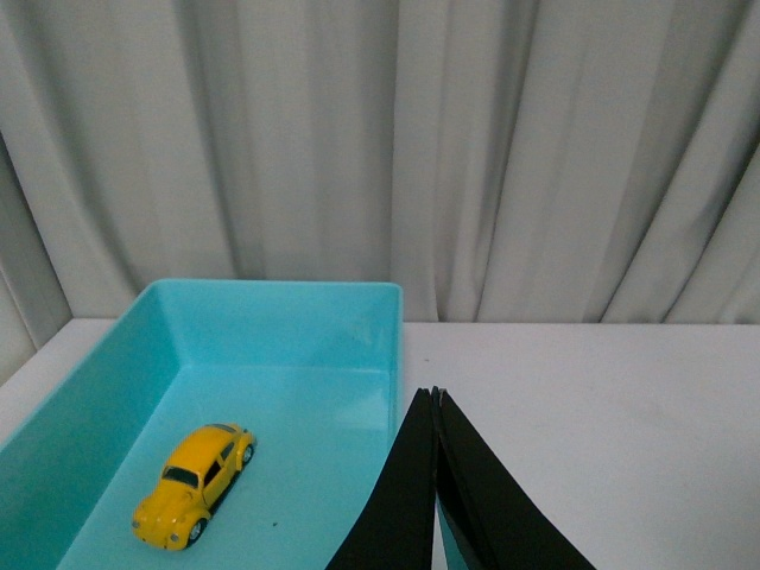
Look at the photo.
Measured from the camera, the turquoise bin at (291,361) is 49 centimetres away.
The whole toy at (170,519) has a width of 5 centimetres.
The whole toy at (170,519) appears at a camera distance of 31 centimetres.
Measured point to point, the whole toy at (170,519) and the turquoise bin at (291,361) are 20 centimetres apart.
